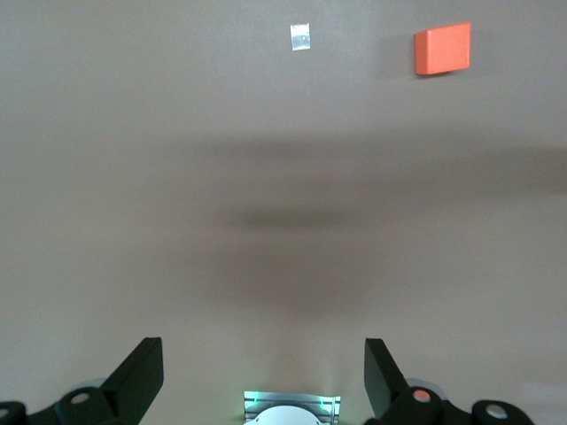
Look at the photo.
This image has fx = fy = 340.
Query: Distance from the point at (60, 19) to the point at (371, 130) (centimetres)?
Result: ~44.1 cm
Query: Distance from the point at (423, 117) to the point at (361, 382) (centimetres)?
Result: ~50.6 cm
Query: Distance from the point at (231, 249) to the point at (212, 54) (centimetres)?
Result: ~29.3 cm
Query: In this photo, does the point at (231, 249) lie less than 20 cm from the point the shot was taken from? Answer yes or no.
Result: no
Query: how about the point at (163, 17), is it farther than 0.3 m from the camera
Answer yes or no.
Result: yes
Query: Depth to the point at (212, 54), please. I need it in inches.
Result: Its depth is about 18.0 in.
